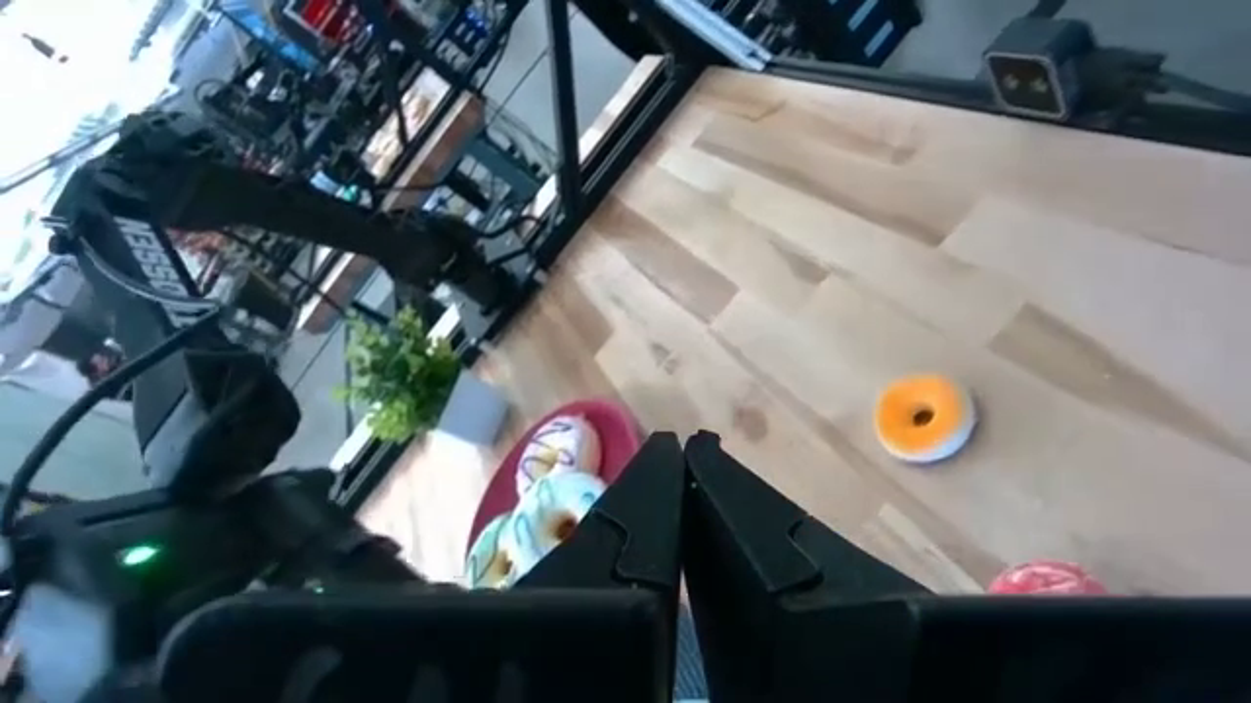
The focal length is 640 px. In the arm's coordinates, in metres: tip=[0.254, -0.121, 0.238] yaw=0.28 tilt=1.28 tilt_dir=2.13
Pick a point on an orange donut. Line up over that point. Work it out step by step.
Orange donut: pixel (927, 413)
Going straight down, the gripper lands: below the image
Error right in the image: about -0.002 m
Error up in the image: about 0.153 m
Image right, in the arm's axes = (cos(yaw), sin(yaw)) = (cos(0.28), sin(0.28)) = (0.961, 0.276)
Image up, in the arm's axes = (-sin(yaw), cos(yaw)) = (-0.276, 0.961)
Move = error right * image right + error up * image up = -0.002 * (0.961, 0.276) + 0.153 * (-0.276, 0.961) = (-0.044, 0.146) m
Goal = tip + move = (0.254, -0.121) + (-0.044, 0.146) = (0.210, 0.025) m
Length of the move = sqrt((-0.044)^2 + 0.146^2) = 0.152 m
Lined up before the move (within 0.02 m)? 0.152 >= 0.02, so no
